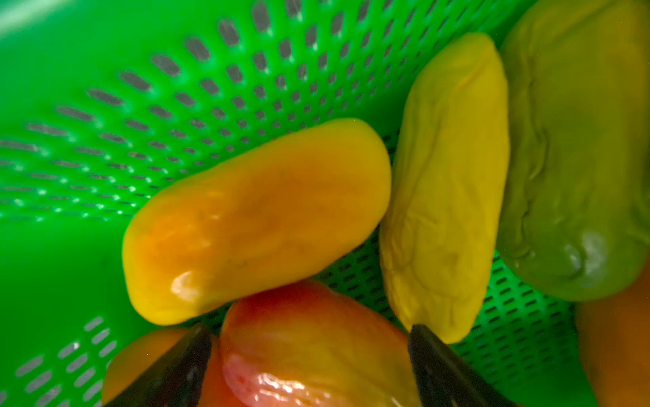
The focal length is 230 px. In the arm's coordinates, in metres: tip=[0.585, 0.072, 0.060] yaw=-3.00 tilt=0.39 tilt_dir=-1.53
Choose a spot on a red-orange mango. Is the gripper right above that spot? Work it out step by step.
Red-orange mango: pixel (309, 353)
Spot straight below the gripper: (314, 333)
Offset right in the picture ~ -0.002 m
Offset up in the picture ~ 0.000 m
Picture right, in the arm's axes = (cos(yaw), sin(yaw)) = (cos(-3.00), sin(-3.00)) = (-0.990, -0.141)
Picture up, in the arm's axes = (-sin(yaw), cos(yaw)) = (0.141, -0.990)
Move = offset right * picture right + offset up * picture up = -0.002 * (-0.990, -0.141) + 0.000 * (0.141, -0.990) = (0.002, 0.000) m
New position = tip + move = (0.585, 0.072) + (0.002, 0.000) = (0.587, 0.072) m
Distance to move = sqrt(0.002**2 + 0.000**2) = 0.002 m
Lined up (within 0.02 m)? 0.002 < 0.02, so yes
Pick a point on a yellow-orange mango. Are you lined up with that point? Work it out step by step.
Yellow-orange mango: pixel (256, 218)
Spot straight below the gripper: (314, 333)
Offset right in the picture ~ -0.022 m
Offset up in the picture ~ 0.048 m
Picture right, in the arm's axes = (cos(yaw), sin(yaw)) = (cos(-3.00), sin(-3.00)) = (-0.990, -0.141)
Picture up, in the arm's axes = (-sin(yaw), cos(yaw)) = (0.141, -0.990)
Move = offset right * picture right + offset up * picture up = -0.022 * (-0.990, -0.141) + 0.048 * (0.141, -0.990) = (0.029, -0.044) m
New position = tip + move = (0.585, 0.072) + (0.029, -0.044) = (0.614, 0.028) m
Distance to move = sqrt(0.029**2 + (-0.044)**2) = 0.053 m
Lined up (within 0.02 m)? 0.053 >= 0.02, so no
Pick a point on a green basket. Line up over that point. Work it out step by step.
Green basket: pixel (105, 105)
Spot straight below the gripper: (314, 333)
Offset right in the picture ~ -0.060 m
Offset up in the picture ~ 0.079 m
Picture right, in the arm's axes = (cos(yaw), sin(yaw)) = (cos(-3.00), sin(-3.00)) = (-0.990, -0.141)
Picture up, in the arm's axes = (-sin(yaw), cos(yaw)) = (0.141, -0.990)
Move = offset right * picture right + offset up * picture up = -0.060 * (-0.990, -0.141) + 0.079 * (0.141, -0.990) = (0.071, -0.070) m
New position = tip + move = (0.585, 0.072) + (0.071, -0.070) = (0.656, 0.002) m
Distance to move = sqrt(0.071**2 + (-0.070)**2) = 0.100 m
Lined up to begin with (within 0.02 m)? 0.100 >= 0.02, so no
